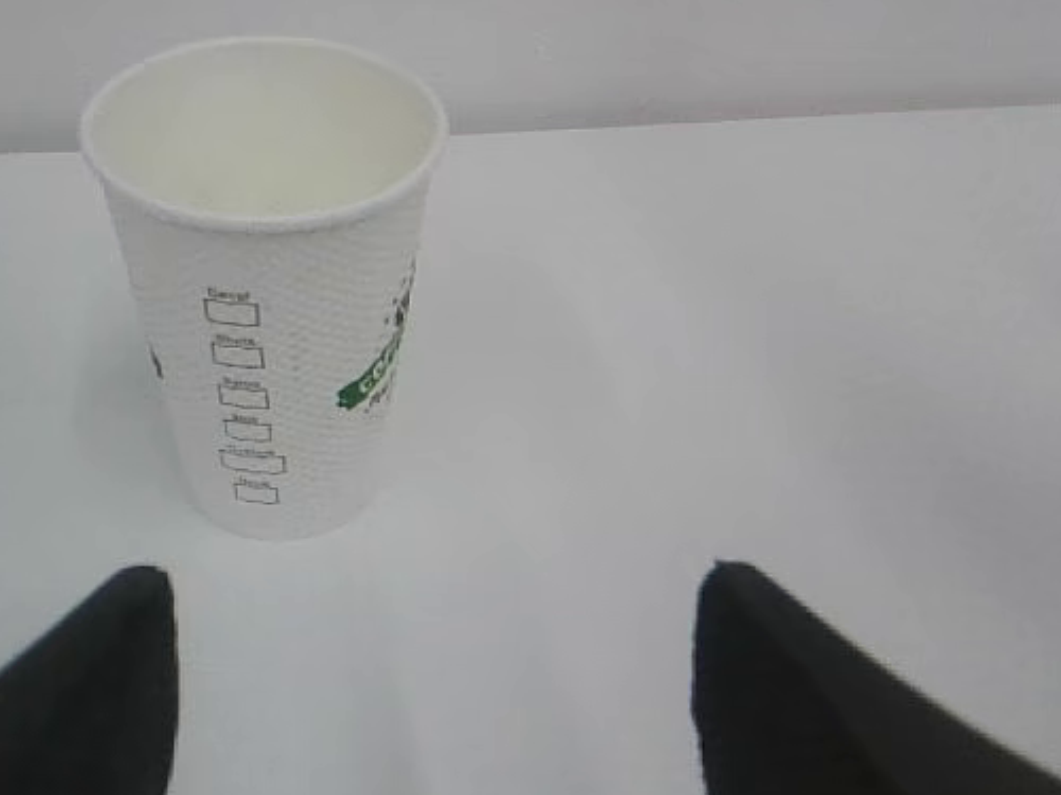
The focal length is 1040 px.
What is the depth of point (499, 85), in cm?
50.1
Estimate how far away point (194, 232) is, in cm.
21.3
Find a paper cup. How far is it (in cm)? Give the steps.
Pixel: (262, 164)
Endpoints: (234, 39), (375, 486)
Size in pixels = √((375 − 234)² + (486 − 39)²) = 469 px
True size ≈ 12.8 cm
Depth = focal length × true size / size in pixels = 1040 × 12.8 / 469 = 28.4 cm
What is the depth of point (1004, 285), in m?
0.41
